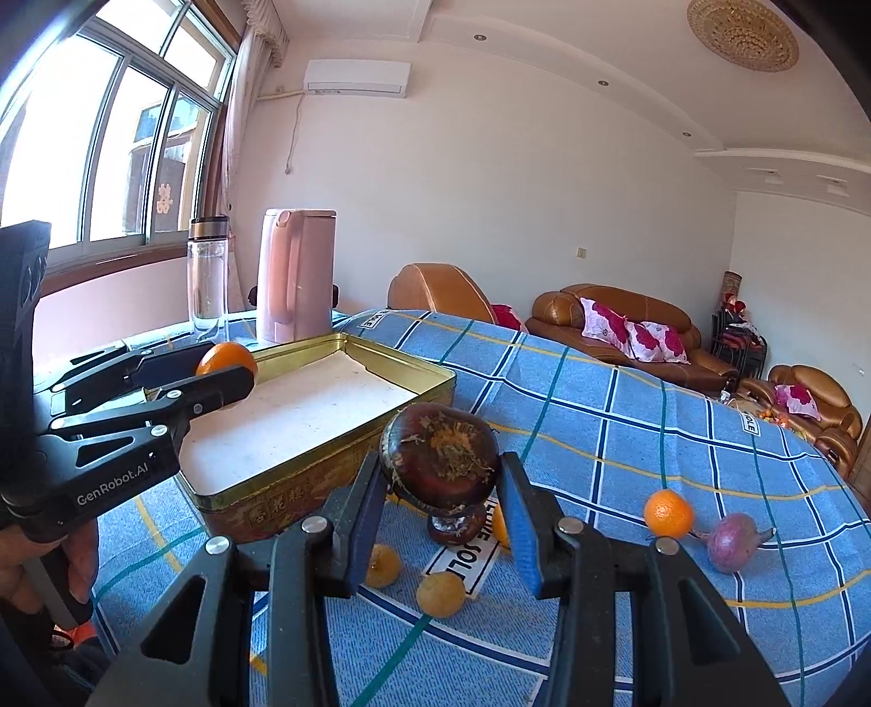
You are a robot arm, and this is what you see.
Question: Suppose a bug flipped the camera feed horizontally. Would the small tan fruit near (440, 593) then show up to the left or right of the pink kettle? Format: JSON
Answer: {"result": "left"}

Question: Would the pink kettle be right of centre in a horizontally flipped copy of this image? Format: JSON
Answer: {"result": "yes"}

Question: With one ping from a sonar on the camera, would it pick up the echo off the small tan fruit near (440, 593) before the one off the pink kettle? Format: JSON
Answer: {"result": "yes"}

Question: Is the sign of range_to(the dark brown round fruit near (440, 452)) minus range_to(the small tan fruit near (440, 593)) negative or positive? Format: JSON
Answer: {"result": "negative"}

